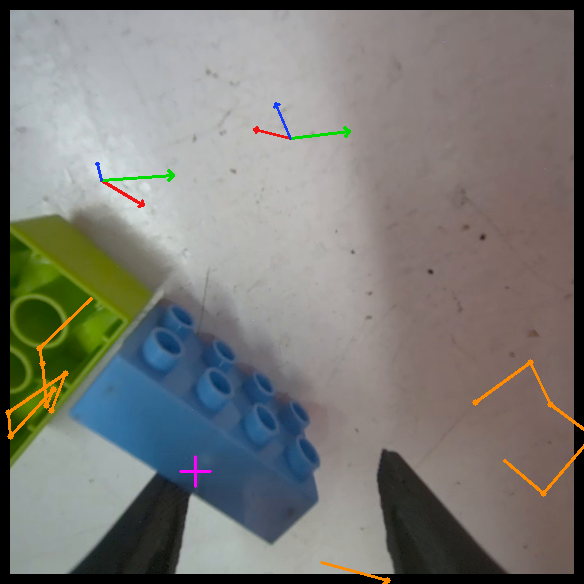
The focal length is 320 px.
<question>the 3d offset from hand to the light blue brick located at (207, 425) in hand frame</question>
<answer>Left by 1.6 cm, up by 2.7 cm, back by 0.8 cm.</answer>
